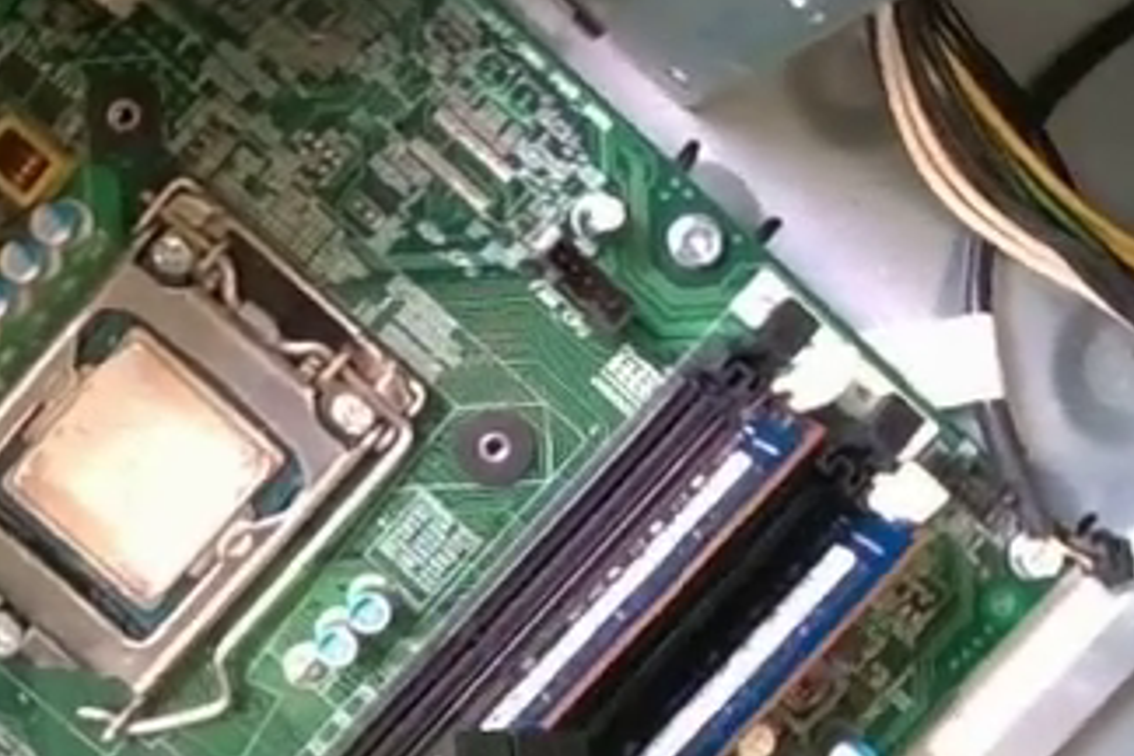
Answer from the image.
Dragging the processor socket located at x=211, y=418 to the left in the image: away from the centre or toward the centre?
away from the centre

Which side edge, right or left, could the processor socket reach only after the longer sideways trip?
right

